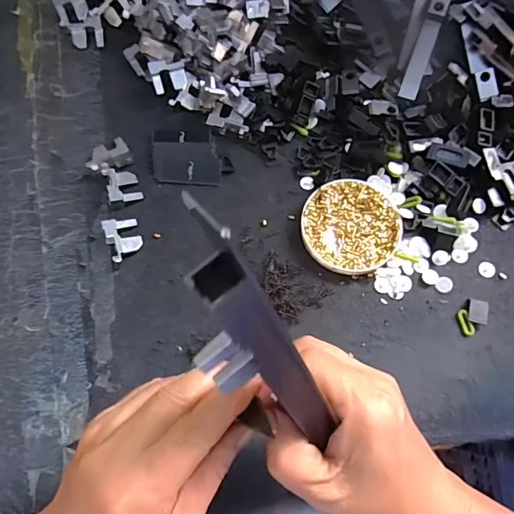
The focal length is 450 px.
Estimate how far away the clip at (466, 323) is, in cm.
33.6
